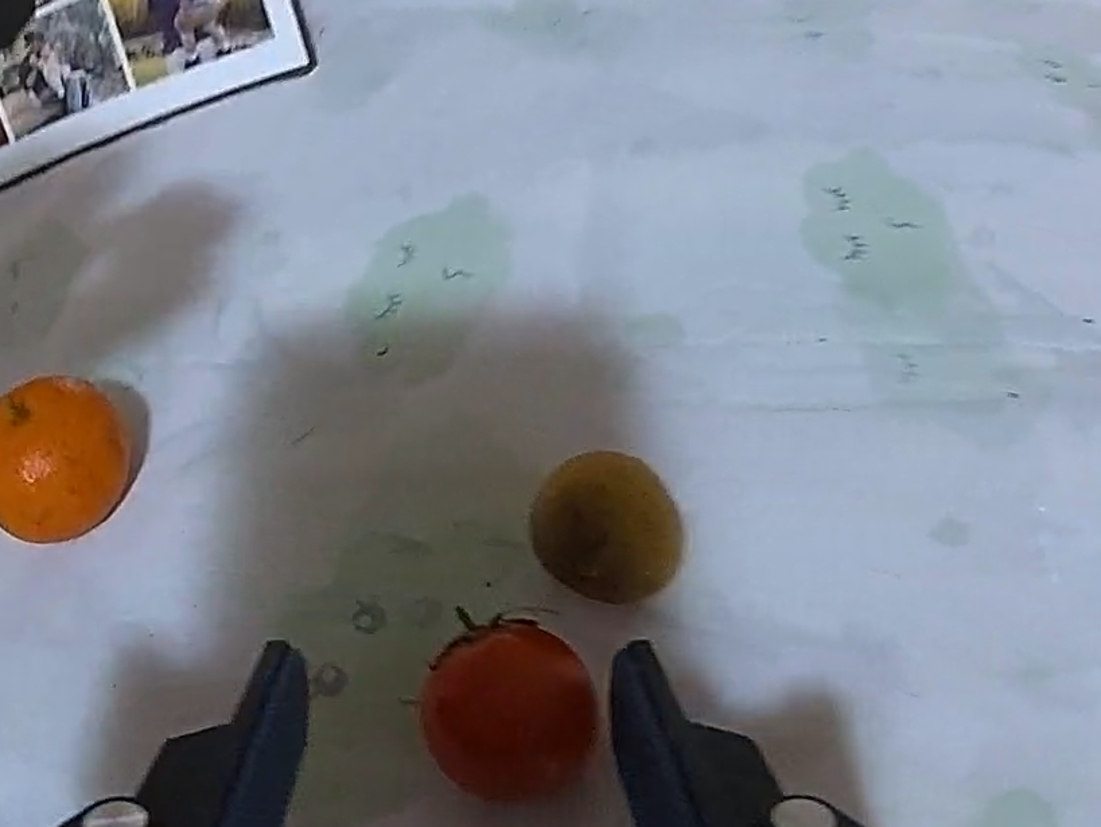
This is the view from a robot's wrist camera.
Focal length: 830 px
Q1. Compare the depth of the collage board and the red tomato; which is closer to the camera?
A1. The red tomato.

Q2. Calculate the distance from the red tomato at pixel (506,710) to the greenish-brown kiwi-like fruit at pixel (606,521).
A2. 3.6cm.

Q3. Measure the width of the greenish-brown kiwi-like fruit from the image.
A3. 2.5cm.

